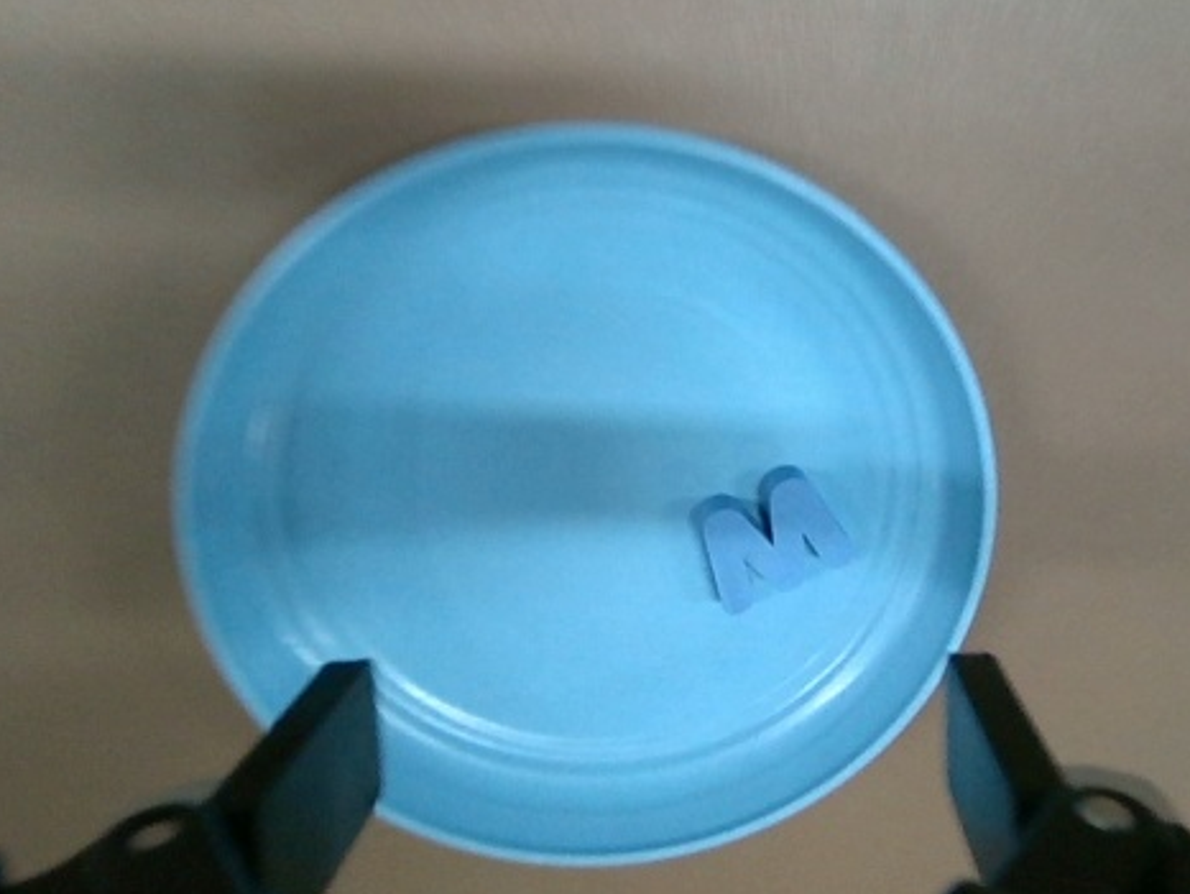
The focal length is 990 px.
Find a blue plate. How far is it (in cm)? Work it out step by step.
Pixel: (476, 397)
Edges: (177, 494), (994, 494)
Size in the image = 994 - 177 = 817 px
Real size: about 19.6 cm
Depth = focal length * real size / size in the image = 990 * 19.6 / 817 = 23.8 cm
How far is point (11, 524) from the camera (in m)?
0.252
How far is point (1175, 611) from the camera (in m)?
0.289
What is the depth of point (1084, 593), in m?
0.285
